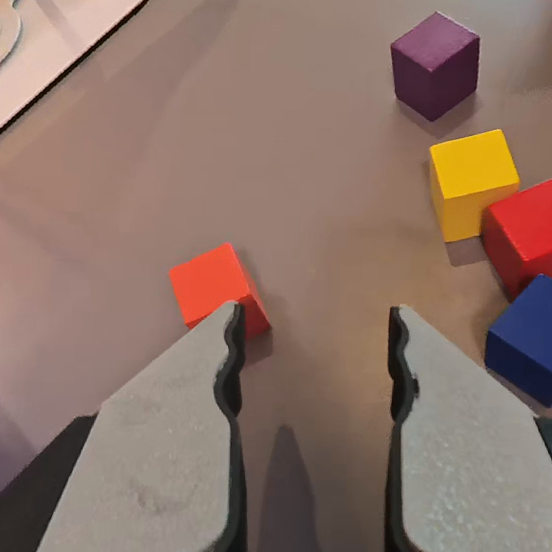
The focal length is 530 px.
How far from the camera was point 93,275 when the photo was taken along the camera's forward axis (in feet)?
0.804

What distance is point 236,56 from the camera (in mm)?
300

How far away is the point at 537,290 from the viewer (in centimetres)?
15.2

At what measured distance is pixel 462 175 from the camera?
0.184 metres

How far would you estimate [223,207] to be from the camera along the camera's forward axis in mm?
245
